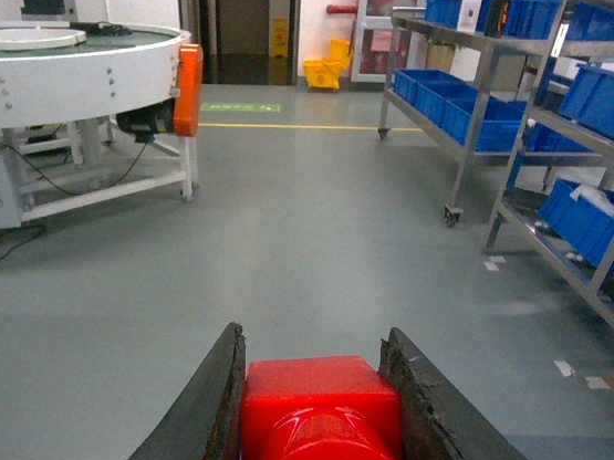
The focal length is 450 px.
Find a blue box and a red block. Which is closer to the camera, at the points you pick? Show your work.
Blue box: at (578, 220), depth ~ 165.0 cm
Red block: at (320, 417), depth ~ 8.2 cm
Depths: 8.2 < 165.0
Closer: red block
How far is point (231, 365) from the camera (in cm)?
8.0
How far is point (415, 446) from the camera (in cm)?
7.8
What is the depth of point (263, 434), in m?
0.08
